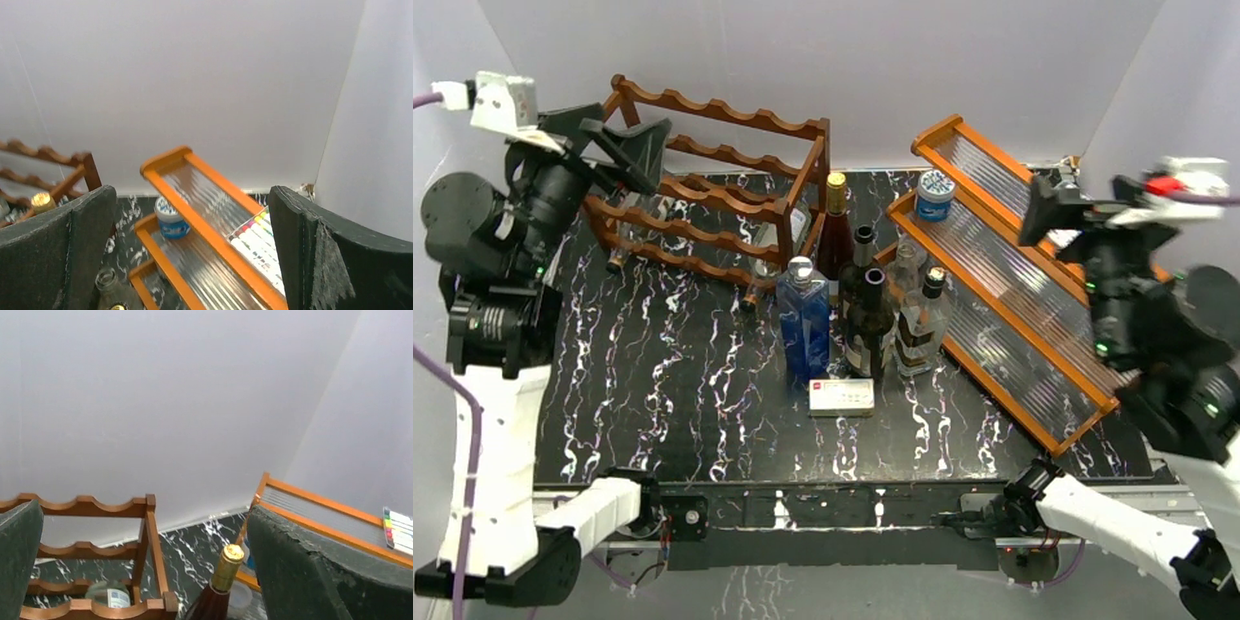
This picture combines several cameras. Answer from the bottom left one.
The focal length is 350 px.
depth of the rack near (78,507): 0.556 metres.
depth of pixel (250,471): 1.039 metres.
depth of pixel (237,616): 0.723 metres.
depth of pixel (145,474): 0.816 metres.
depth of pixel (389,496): 0.893 metres.
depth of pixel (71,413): 0.625 metres.
